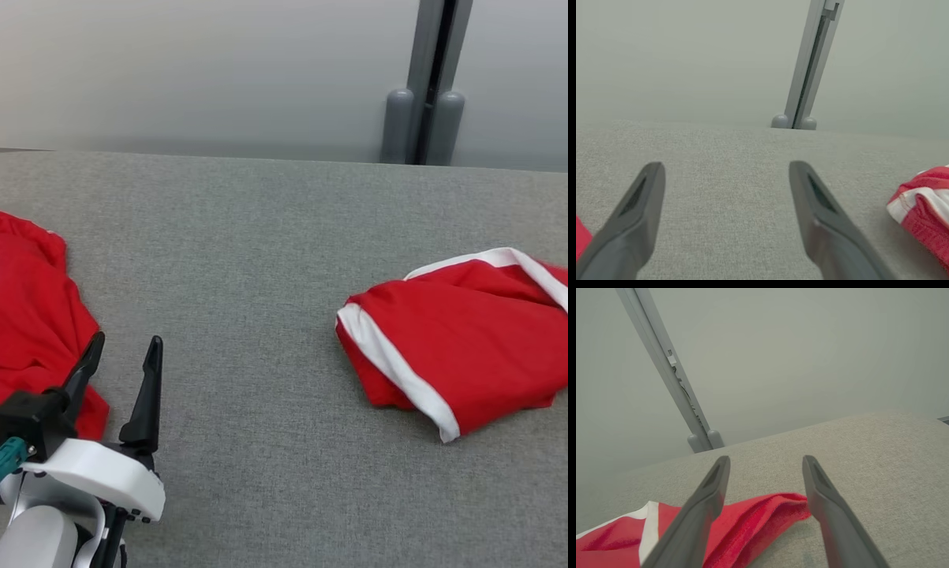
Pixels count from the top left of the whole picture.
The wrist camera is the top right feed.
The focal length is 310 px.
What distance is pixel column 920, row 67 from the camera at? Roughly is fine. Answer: Depth: 77 cm.
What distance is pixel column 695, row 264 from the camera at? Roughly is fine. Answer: Depth: 21 cm.
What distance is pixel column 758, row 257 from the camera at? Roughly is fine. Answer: Depth: 23 cm.
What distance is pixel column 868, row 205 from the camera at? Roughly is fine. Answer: Depth: 30 cm.
